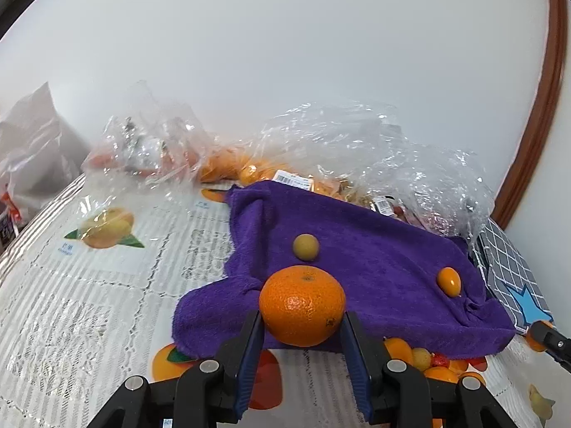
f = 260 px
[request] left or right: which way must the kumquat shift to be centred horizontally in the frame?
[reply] left
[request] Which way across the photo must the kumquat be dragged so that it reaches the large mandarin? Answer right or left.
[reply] left
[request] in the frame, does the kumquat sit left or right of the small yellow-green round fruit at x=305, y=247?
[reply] right
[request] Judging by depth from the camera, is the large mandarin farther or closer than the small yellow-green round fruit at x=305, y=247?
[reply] closer
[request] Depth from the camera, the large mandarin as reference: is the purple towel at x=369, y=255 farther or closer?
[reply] farther
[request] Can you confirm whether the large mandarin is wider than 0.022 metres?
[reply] yes
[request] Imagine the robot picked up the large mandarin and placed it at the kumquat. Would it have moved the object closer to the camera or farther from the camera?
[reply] farther
